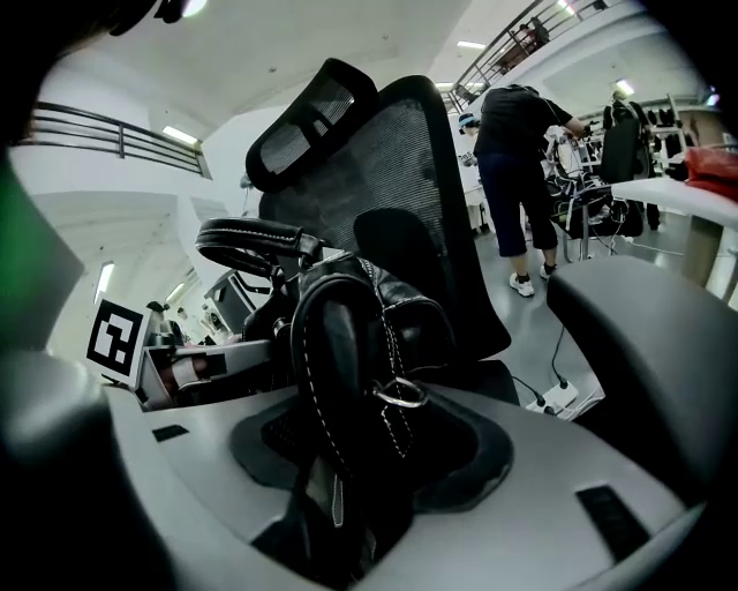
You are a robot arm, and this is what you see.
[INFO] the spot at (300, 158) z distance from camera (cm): 33.3
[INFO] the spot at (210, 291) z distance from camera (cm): 117.8
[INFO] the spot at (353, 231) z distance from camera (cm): 31.7
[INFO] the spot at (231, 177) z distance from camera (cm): 184.8
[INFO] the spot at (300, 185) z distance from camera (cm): 35.1
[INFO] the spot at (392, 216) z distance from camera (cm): 27.1
